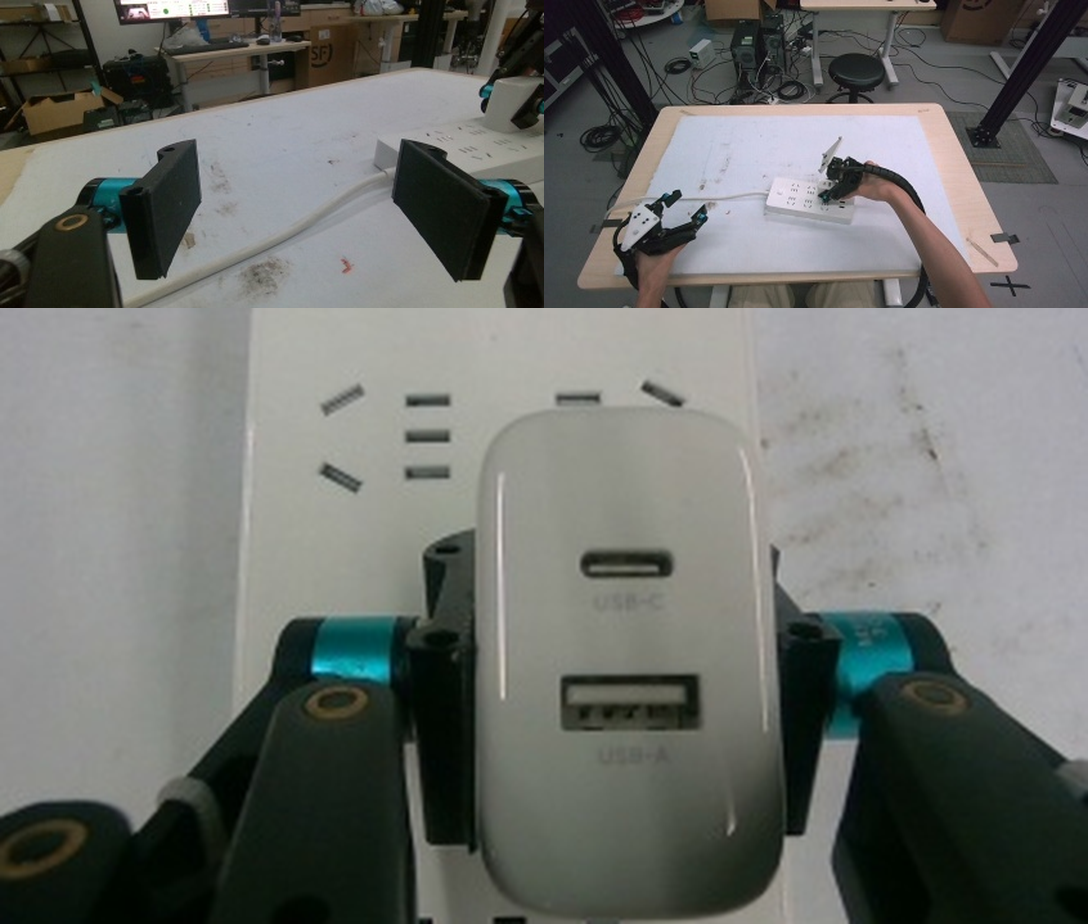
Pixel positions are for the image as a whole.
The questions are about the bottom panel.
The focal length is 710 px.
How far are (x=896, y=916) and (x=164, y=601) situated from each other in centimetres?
13.8

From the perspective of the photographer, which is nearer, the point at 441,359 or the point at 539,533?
the point at 539,533

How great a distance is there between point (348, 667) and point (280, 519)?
39mm

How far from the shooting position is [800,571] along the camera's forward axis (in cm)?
14.7

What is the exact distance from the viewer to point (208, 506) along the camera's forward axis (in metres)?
0.15

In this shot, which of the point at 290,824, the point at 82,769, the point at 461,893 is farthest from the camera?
the point at 82,769

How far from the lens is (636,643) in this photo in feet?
0.27

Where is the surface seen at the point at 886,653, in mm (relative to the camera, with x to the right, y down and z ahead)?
(44, 5, 92)

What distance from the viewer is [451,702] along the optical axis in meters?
0.09

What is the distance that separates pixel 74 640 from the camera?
0.465 ft

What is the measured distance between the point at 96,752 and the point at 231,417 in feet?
0.24

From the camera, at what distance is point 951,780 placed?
0.213 feet

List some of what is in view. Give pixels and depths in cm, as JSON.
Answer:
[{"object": "white USB charger", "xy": [630, 663], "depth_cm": 8.3}]

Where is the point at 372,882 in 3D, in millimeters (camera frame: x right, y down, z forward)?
(-13, 20, 54)

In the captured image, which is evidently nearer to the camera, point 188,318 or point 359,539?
point 359,539

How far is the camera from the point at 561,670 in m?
0.08

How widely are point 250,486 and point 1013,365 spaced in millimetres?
159

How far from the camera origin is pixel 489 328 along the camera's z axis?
0.12 metres
